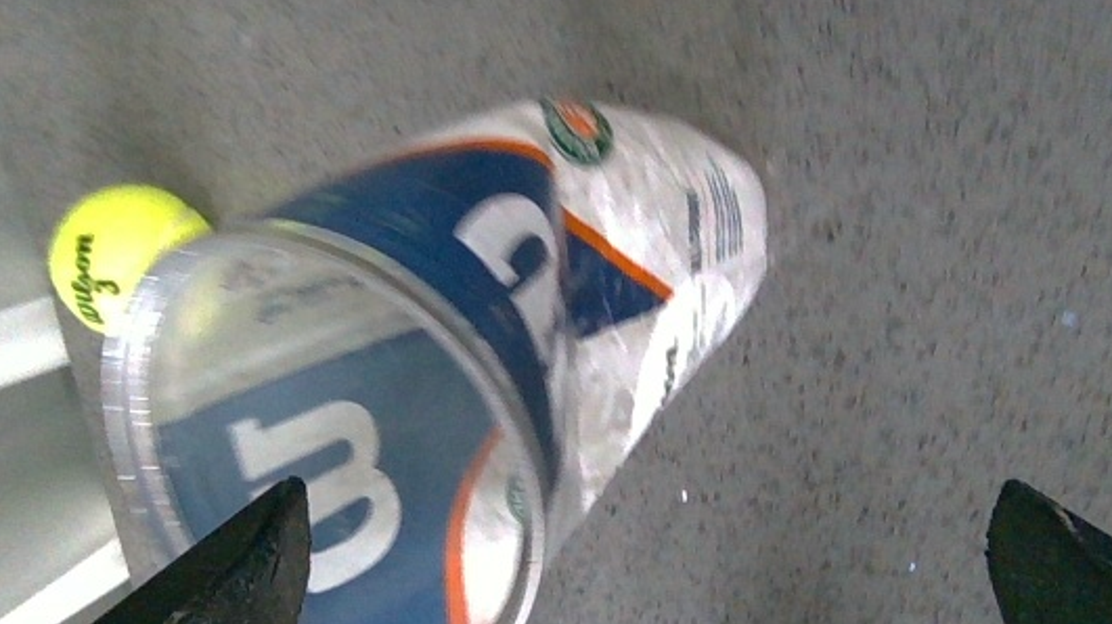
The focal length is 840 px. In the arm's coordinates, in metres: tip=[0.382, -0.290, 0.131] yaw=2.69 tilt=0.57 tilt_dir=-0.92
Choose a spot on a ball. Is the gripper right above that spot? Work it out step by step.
Ball: pixel (120, 227)
Where the gripper would land: (899, 262)
Error right in the picture ≈ -0.302 m
Error up in the picture ≈ -0.009 m, ignoring height (the point only appears above the landing spot because of the viewpoint)
Picture right, in the arm's axes = (cos(yaw), sin(yaw)) = (cos(2.69), sin(2.69)) = (-0.900, 0.436)
Picture up, in the arm's axes = (-sin(yaw), cos(yaw)) = (-0.436, -0.900)
Move = error right · picture right + error up · picture up = -0.302 · (-0.900, 0.436) + (-0.009) · (-0.436, -0.900) = (0.276, -0.124) m
Goal = tip + move = (0.382, -0.290) + (0.276, -0.124) = (0.658, -0.414) m
Distance to move = √(0.276² + (-0.124)²) = 0.303 m
Lined up (within 0.02 m)? 0.303 ≥ 0.02, so no
